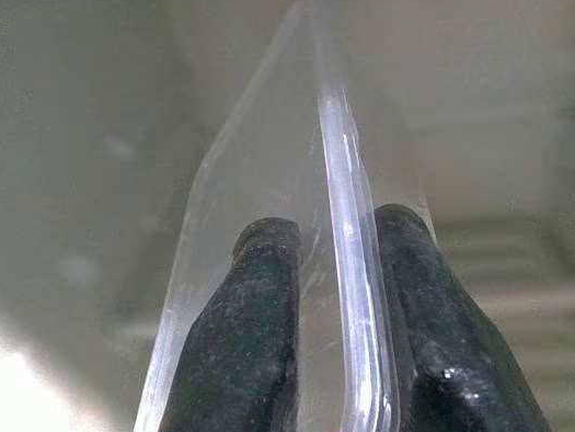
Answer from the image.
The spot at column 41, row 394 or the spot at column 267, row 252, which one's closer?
The spot at column 267, row 252.
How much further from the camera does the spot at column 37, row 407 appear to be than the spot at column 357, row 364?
Around 11.6 centimetres.
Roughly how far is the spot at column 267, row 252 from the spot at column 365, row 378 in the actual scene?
Around 2.5 centimetres.
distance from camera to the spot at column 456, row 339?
Around 5.9 centimetres.
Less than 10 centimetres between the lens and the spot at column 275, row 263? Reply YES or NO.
YES.
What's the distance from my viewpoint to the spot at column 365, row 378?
Around 6.7 centimetres.
